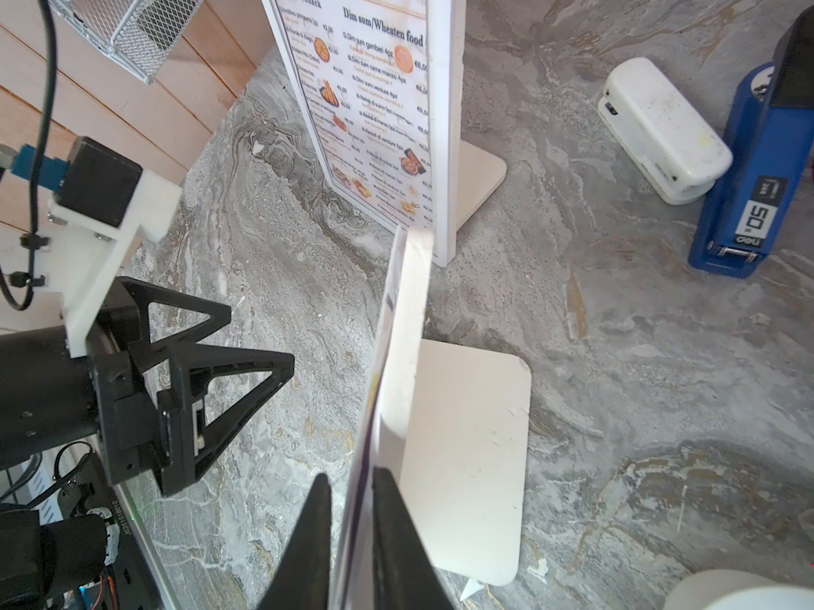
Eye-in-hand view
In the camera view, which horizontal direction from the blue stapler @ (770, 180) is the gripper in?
left

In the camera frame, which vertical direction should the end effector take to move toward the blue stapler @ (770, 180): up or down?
up

